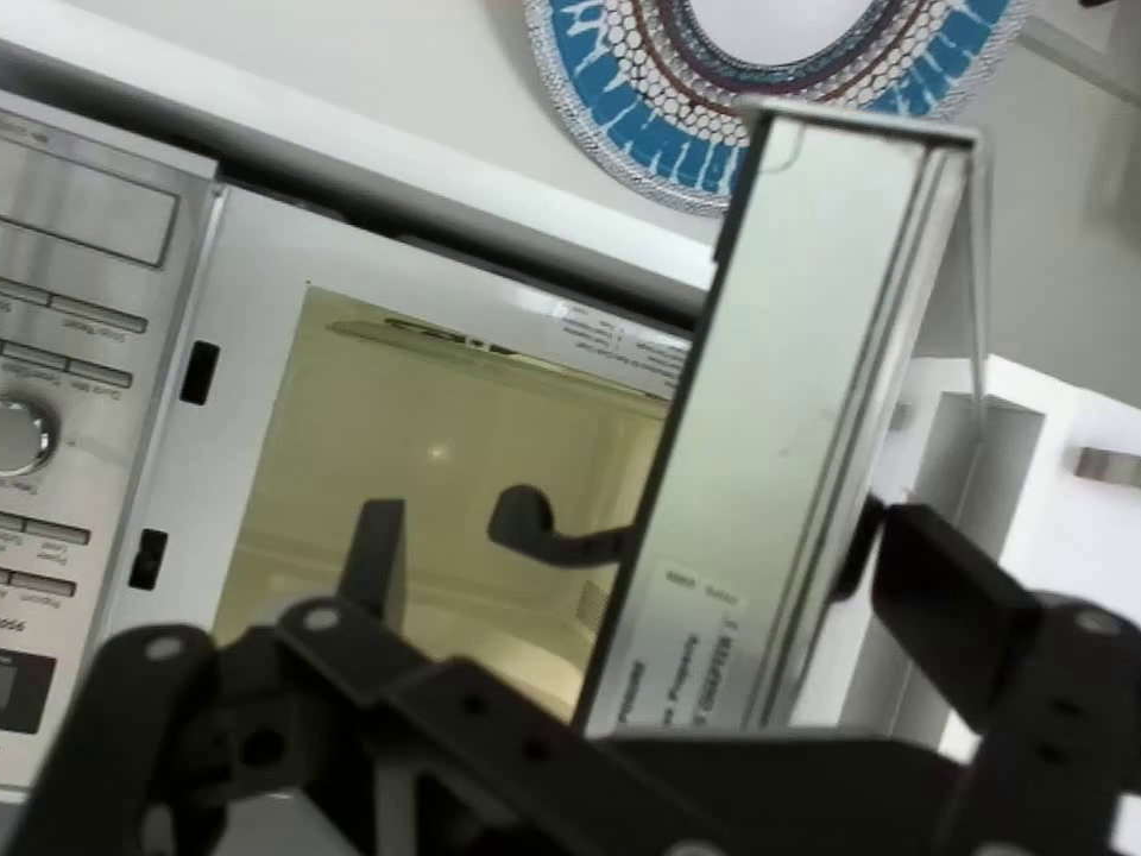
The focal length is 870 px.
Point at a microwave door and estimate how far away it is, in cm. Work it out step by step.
Location: (785, 415)
Edge pixels: (674, 405), (876, 459)
Apparent size = √((876 - 674)² + (459 - 405)²) = 209 px
True size ≈ 3.5 cm
Depth = focal length · true size / apparent size = 870 · 3.5 / 209 = 14.6 cm
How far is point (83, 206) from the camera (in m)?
0.314
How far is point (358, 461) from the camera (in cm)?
72.8
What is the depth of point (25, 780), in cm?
32.9
